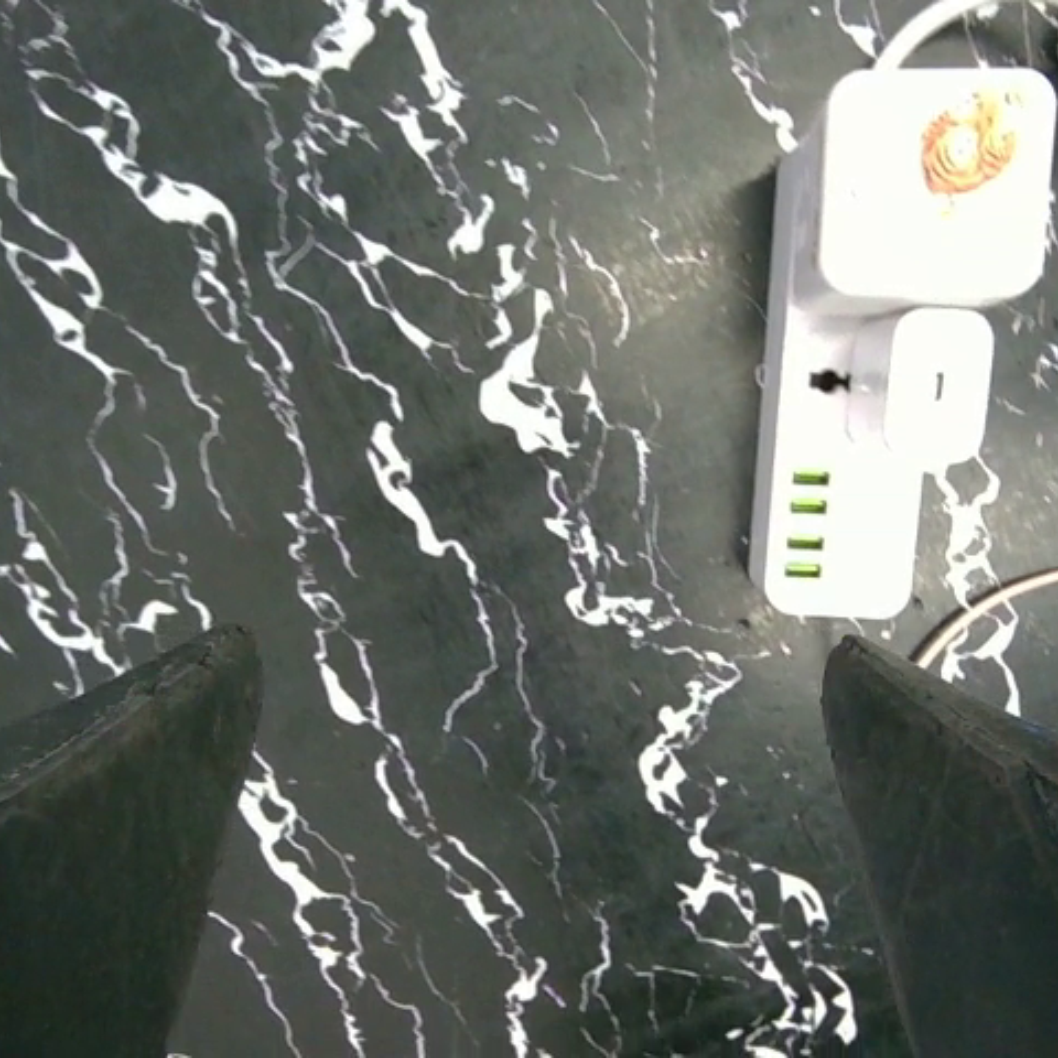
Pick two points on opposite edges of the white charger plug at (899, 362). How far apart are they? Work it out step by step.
True size ≈ 16.6 cm
Opposite edges: (880, 617), (922, 72)
Size in pixels = √((922 − 880)² + (617 − 72)²) = 547 px
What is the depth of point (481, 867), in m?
0.374
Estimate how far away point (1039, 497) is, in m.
0.342
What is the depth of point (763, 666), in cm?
35.6
